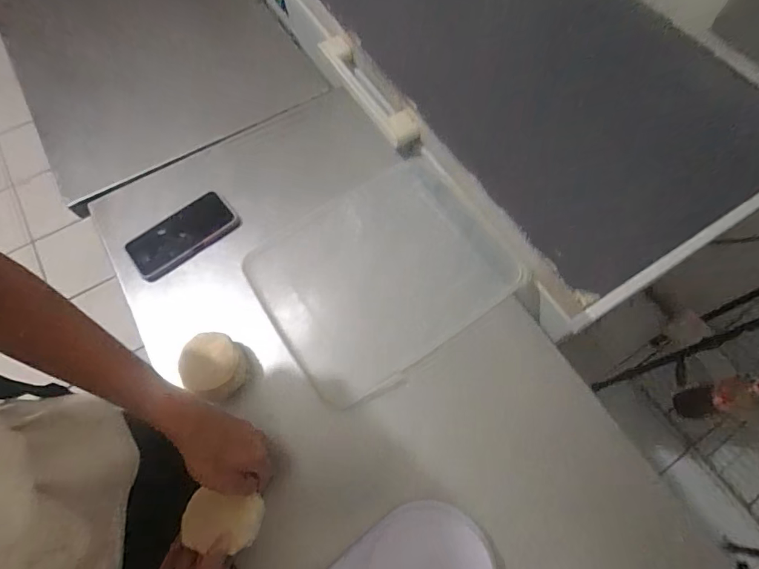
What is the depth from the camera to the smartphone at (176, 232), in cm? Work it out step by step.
Opposite edges: (135, 265), (229, 206)
Actual size across the line of sight: about 17.5 cm
Size in the image = sqrt((229 - 135)^2 + (265 - 206)^2) = 111 px
Focal length: about 430 px
Distance = focal length * actual size / size in the image = 430 * 17.5 / 111 = 67.8 cm
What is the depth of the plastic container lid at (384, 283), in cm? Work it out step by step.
Opposite edges: (285, 348), (471, 209)
Actual size across the line of sight: about 34.7 cm
Size in the image = sqrt((471 - 285)^2 + (348 - 209)^2) = 232 px
Distance = focal length * actual size / size in the image = 430 * 34.7 / 232 = 64.3 cm
